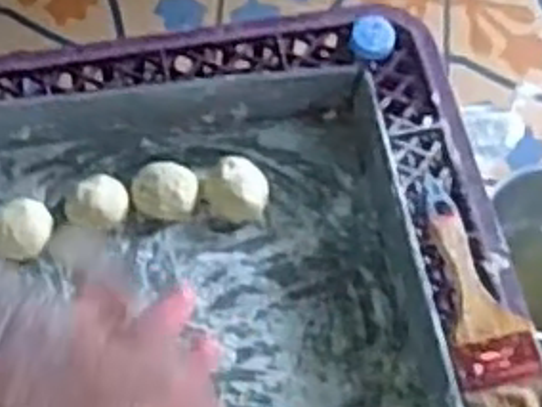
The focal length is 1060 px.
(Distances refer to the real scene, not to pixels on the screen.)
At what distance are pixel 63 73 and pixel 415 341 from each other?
0.334m

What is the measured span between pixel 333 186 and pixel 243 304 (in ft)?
0.370

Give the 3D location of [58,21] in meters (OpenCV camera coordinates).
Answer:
(-0.234, -0.200, 1.153)

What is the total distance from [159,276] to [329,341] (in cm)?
12.5

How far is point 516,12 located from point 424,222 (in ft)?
1.758

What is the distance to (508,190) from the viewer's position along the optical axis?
1021mm

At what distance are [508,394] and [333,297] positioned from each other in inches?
5.10

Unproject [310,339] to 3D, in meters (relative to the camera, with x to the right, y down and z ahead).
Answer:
(0.026, 0.092, 0.729)

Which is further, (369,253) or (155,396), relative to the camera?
(369,253)

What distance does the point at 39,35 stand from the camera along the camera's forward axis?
1143mm

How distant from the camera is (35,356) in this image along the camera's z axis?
14.63 inches

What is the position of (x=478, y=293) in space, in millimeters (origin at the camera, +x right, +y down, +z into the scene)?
(140, 61, 742)

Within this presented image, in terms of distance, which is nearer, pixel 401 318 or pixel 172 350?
pixel 172 350

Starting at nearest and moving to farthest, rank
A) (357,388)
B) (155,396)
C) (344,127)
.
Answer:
(155,396)
(357,388)
(344,127)

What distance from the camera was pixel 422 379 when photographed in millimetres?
715

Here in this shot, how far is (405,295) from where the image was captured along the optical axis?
2.442 ft

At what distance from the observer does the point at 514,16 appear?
122.0cm

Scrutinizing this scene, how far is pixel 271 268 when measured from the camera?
750 mm

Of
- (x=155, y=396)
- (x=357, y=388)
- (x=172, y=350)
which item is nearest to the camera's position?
(x=155, y=396)

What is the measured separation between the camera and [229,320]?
2.399 feet

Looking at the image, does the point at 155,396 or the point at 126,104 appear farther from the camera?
the point at 126,104

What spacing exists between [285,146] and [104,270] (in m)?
0.164

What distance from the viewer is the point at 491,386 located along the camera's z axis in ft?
2.336
